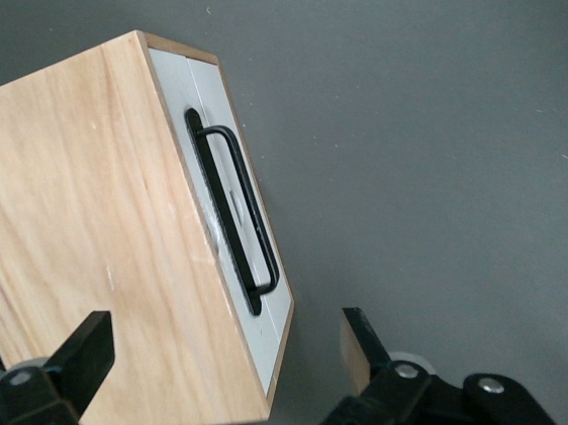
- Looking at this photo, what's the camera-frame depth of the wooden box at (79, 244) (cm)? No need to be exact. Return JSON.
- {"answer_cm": 34}
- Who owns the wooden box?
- The photo can't tell.
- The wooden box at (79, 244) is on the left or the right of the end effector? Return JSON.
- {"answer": "left"}
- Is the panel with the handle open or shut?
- It looks shut.
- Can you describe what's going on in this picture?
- A pale wooden box with a light-coloured front panel and a black handle sits on a plain grey surface. Parts of a black gripper poke in at the bottom left and bottom right, with metal fasteners showing.
